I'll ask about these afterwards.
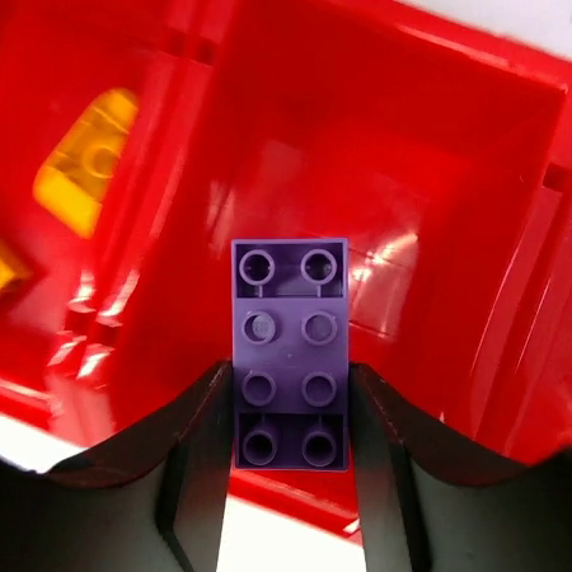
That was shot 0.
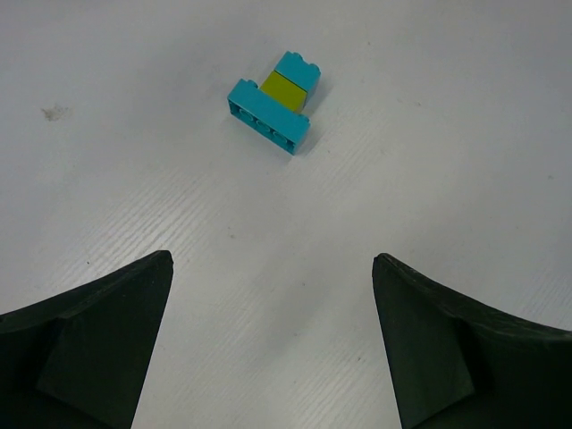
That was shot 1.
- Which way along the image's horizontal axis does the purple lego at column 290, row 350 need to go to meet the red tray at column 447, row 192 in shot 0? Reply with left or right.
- right
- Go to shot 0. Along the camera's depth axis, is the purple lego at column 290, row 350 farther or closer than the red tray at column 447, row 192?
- closer
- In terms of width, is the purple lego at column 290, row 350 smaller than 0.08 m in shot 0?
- yes
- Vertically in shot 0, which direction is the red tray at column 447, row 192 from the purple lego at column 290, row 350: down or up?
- up
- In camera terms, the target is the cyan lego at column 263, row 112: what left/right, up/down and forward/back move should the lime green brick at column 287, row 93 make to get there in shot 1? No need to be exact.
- left 0.02 m, down 0.02 m, back 0.00 m
